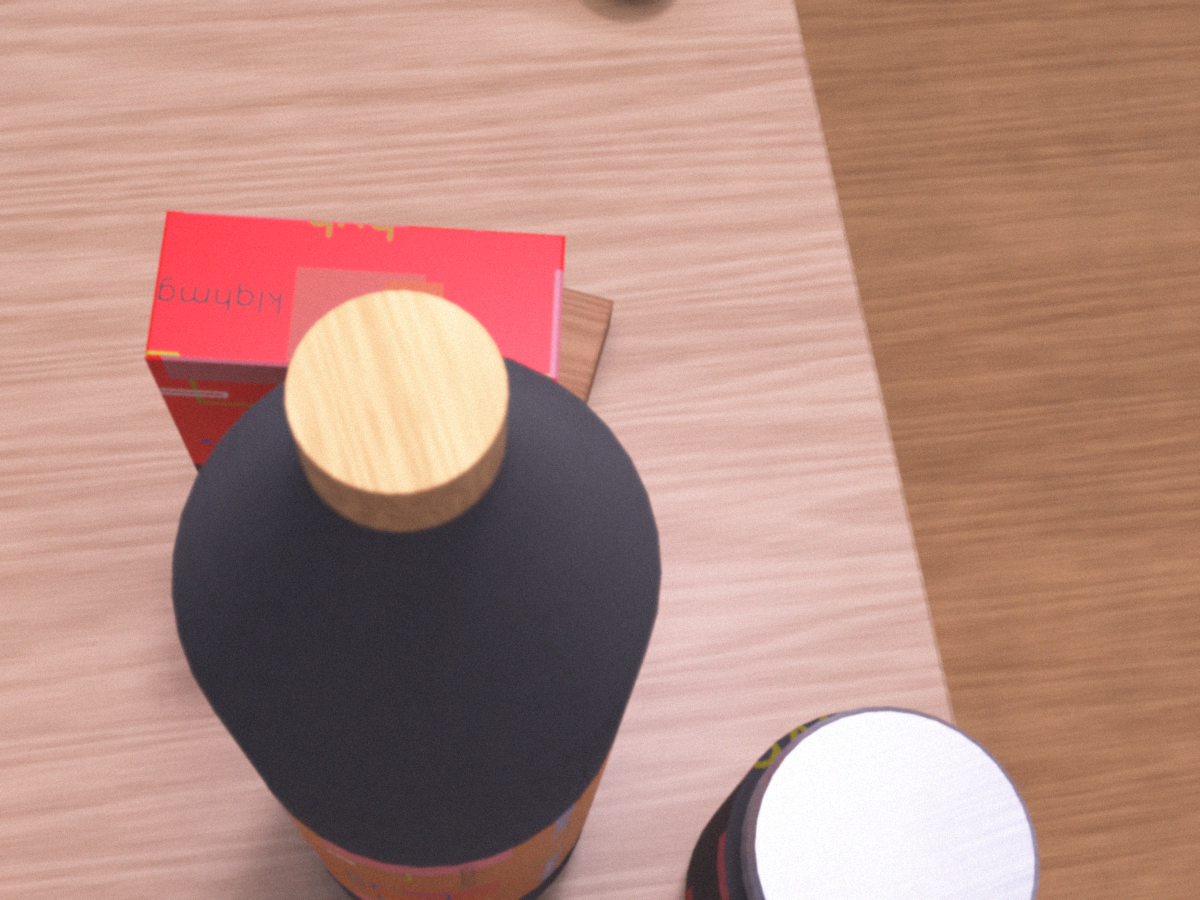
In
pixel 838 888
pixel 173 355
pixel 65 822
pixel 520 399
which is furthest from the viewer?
pixel 65 822

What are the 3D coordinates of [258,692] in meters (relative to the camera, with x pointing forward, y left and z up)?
(0.272, 0.057, -0.040)

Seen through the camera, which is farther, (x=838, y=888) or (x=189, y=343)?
(x=838, y=888)

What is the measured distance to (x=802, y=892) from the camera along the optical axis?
394mm

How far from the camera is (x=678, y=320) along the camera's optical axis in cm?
57.6

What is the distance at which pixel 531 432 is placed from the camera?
26.0cm

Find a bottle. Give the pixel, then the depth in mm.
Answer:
(420, 601), 247 mm

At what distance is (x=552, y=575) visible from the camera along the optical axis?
0.262m

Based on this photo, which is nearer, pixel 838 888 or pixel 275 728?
pixel 275 728

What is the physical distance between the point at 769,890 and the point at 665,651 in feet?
0.477

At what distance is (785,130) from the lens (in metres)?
0.608

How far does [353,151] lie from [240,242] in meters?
0.223

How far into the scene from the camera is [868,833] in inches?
15.77

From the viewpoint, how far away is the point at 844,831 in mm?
400

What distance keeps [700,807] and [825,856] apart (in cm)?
12.0

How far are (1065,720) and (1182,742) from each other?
0.088 meters

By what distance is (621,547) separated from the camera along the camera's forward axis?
0.927 feet

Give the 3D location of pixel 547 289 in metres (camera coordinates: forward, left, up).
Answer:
(0.379, 0.012, 0.037)
